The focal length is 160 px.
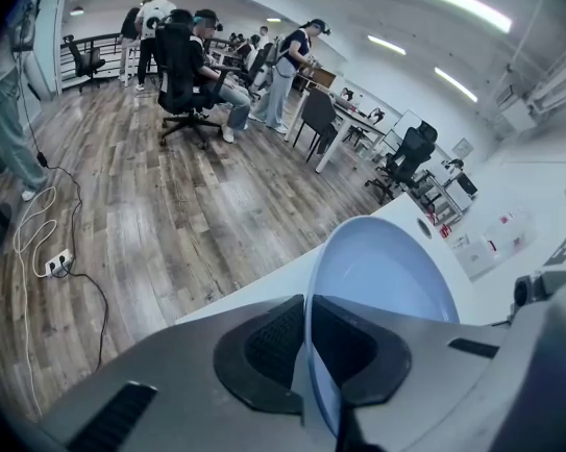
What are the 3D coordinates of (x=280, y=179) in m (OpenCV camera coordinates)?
(-0.024, -0.436, 1.449)

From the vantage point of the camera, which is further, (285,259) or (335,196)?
(335,196)

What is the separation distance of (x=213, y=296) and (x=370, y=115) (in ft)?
17.709

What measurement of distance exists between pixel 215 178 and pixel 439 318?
1369 mm

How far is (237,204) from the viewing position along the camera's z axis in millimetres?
1106

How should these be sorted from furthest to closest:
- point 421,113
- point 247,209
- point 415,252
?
point 421,113, point 247,209, point 415,252

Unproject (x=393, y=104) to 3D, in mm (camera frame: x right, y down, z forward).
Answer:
(3242, -3723, 3312)

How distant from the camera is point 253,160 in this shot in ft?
4.833

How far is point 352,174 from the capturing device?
86.32 inches

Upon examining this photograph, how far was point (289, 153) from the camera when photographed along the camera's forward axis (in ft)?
5.926

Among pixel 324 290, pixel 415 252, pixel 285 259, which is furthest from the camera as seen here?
pixel 285 259

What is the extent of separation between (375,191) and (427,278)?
2.457 m

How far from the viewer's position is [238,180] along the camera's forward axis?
4.094 ft

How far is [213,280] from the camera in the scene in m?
0.781

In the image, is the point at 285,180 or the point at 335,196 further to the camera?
the point at 335,196

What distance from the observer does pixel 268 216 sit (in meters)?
1.147

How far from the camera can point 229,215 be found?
1039 mm

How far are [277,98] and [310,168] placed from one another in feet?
3.592

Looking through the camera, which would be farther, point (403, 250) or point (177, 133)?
point (177, 133)

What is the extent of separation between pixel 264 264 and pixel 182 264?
447 mm

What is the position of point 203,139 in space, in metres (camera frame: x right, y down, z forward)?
(-0.744, -0.785, 1.282)

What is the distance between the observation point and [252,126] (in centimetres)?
192.2

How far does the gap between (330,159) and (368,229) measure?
2.337 m
